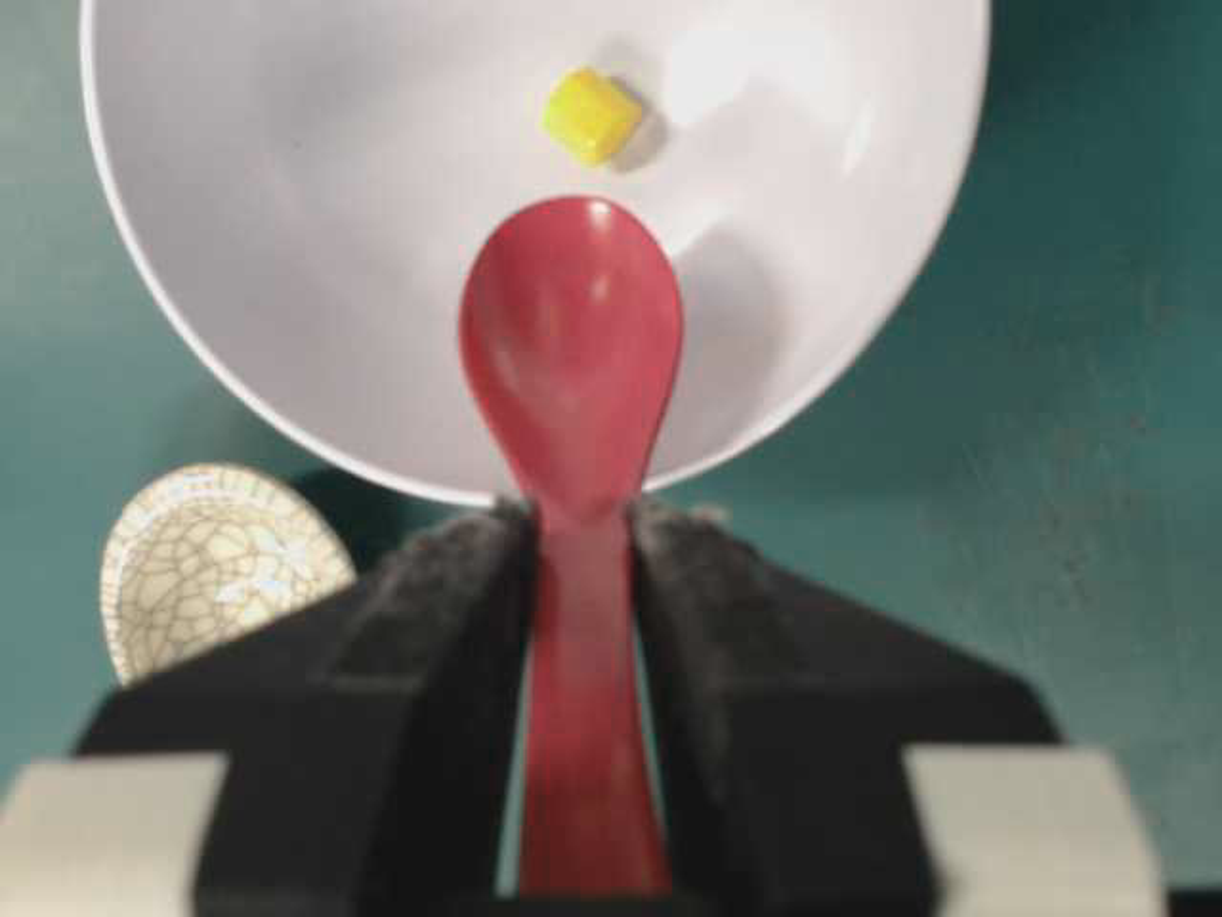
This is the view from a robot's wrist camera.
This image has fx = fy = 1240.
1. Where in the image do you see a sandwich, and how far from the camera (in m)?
No sandwich visible
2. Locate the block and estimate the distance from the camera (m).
[590, 115], 0.24m
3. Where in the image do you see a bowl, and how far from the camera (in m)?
[289, 285], 0.24m
